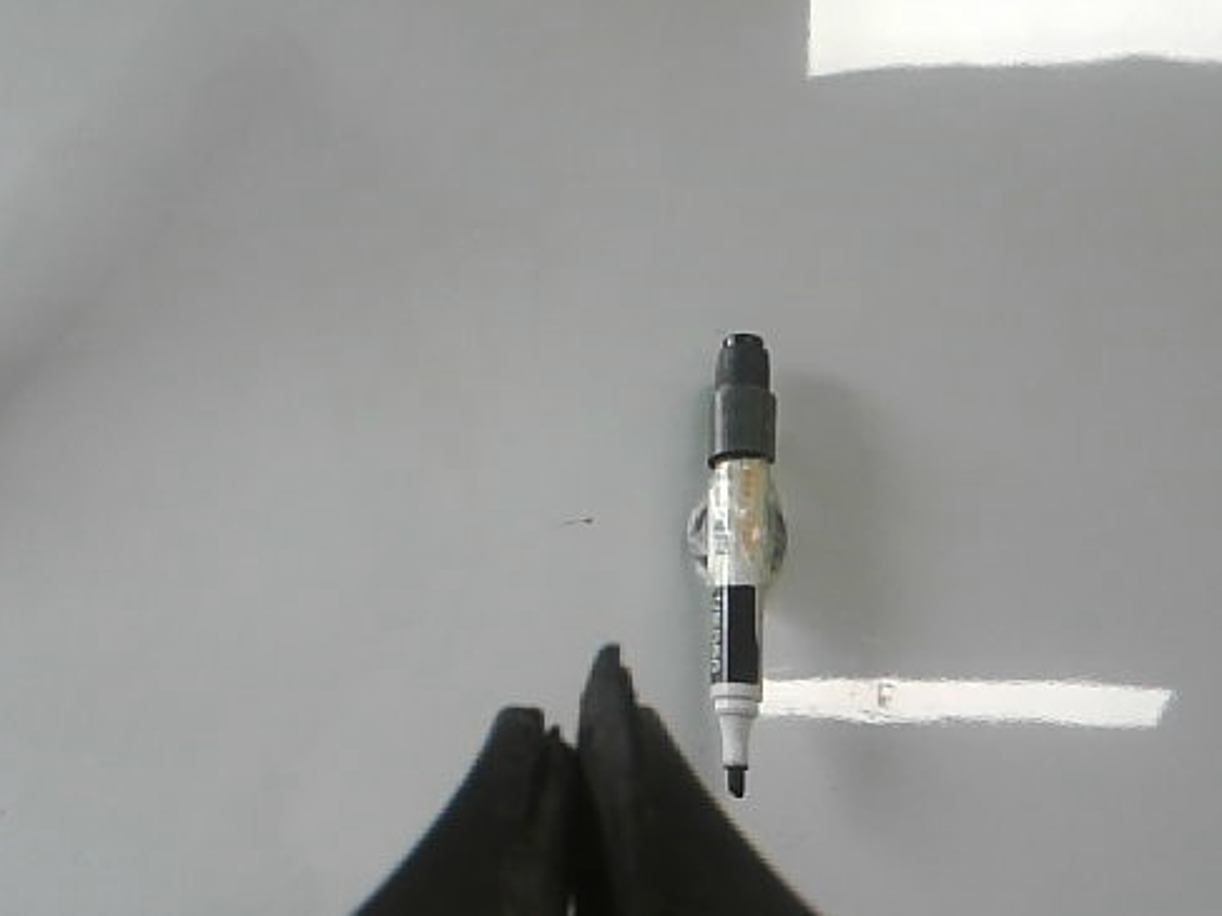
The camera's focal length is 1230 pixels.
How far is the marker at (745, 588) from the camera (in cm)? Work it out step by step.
Real size: about 13.0 cm
Edges: (745, 335), (745, 771)
Apparent size = 771 - 335 = 436 px
Depth = focal length * real size / apparent size = 1230 * 13.0 / 436 = 36.7 cm
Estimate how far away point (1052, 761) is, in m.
0.364
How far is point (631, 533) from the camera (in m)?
0.384
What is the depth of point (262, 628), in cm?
38.2
